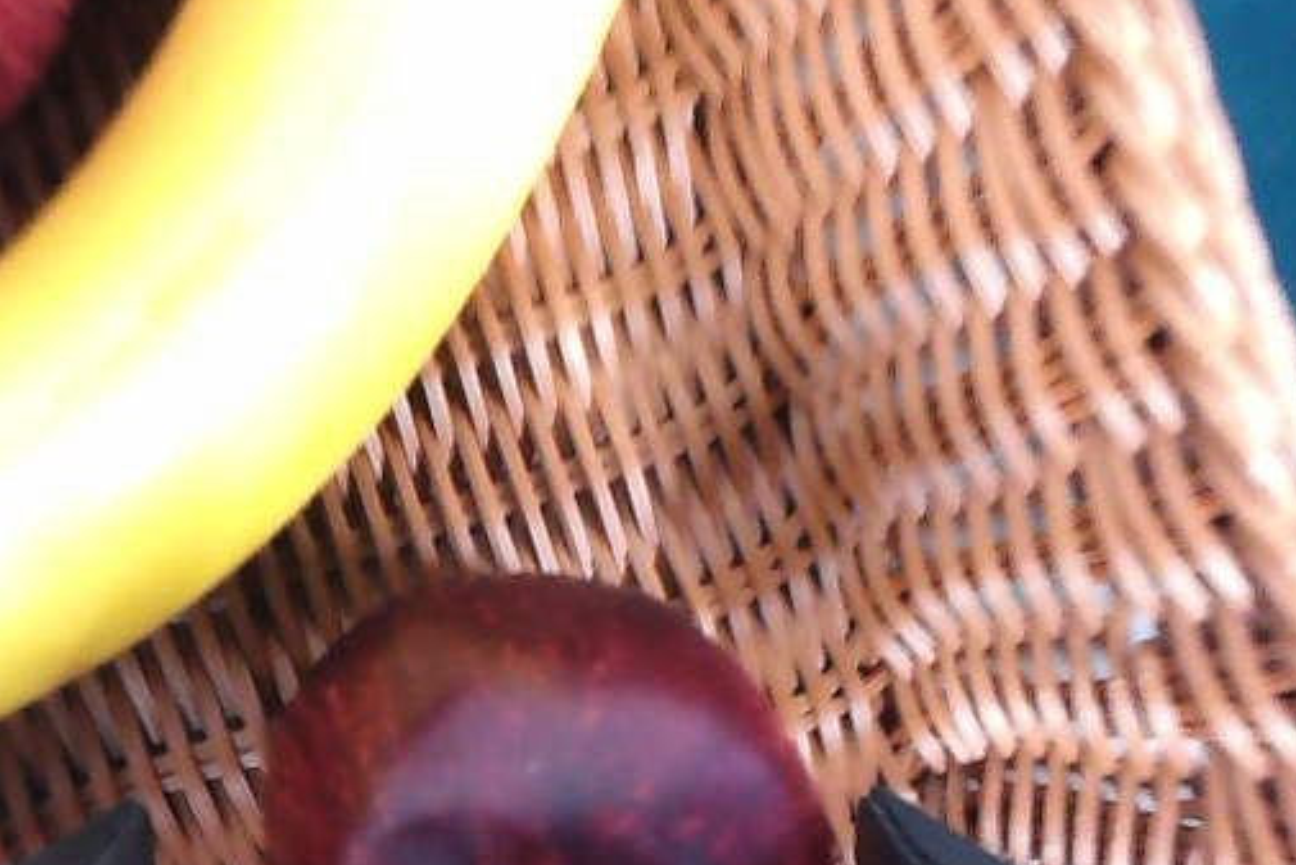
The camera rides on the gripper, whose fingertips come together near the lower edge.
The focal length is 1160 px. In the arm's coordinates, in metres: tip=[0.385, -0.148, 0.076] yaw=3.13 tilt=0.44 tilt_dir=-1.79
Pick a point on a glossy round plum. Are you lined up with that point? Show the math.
Glossy round plum: at (547, 863)
Spot straight below the gripper: (519, 828)
Error right in the image ≈ 0.000 m
Error up in the image ≈ 0.000 m
Image right, in the arm's axes = (cos(yaw), sin(yaw)) = (cos(3.13), sin(3.13)) = (-1.000, 0.012)
Image up, in the arm's axes = (-sin(yaw), cos(yaw)) = (-0.012, -1.000)
Move = error right × image right + error up × image up = 0.000 × (-1.000, 0.012) + 0.000 × (-0.012, -1.000) = (0.000, 0.000) m
Goal = tip + move = (0.385, -0.148) + (0.000, 0.000) = (0.385, -0.148) m
Length of the move = √(0.000² + 0.000²) = 0.000 m
Lined up (within 0.02 m)? 0.000 < 0.02, so yes
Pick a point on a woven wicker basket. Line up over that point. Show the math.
Woven wicker basket: at (1004, 445)
Spot straight below the gripper: (519, 828)
Error right in the image ≈ 0.061 m
Error up in the image ≈ 0.043 m
Image right, in the arm's axes = (cos(yaw), sin(yaw)) = (cos(3.13), sin(3.13)) = (-1.000, 0.012)
Image up, in the arm's axes = (-sin(yaw), cos(yaw)) = (-0.012, -1.000)
Move = error right × image right + error up × image up = 0.061 × (-1.000, 0.012) + 0.043 × (-0.012, -1.000) = (-0.062, -0.042) m
Goal = tip + move = (0.385, -0.148) + (-0.062, -0.042) = (0.323, -0.190) m
Length of the move = √((-0.062)² + (-0.042)²) = 0.075 m
Already lined up (within 0.02 m)? 0.075 ≥ 0.02, so no
